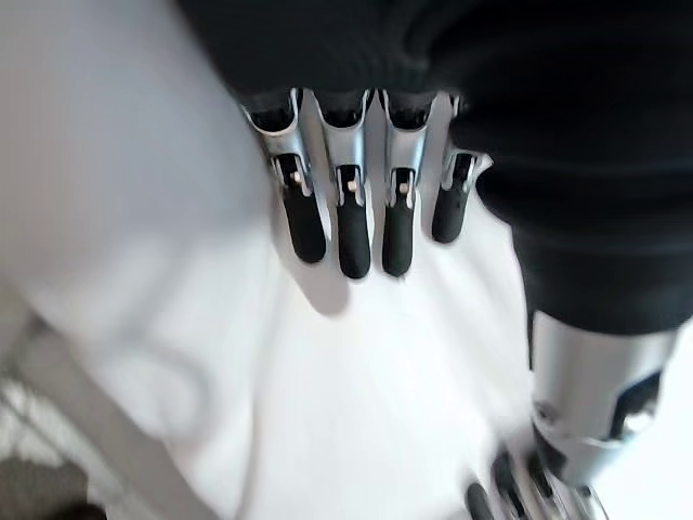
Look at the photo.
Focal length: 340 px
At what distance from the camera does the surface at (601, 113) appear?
0.049 metres
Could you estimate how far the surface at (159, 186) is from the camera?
0.158 metres
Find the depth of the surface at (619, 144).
0.050 metres
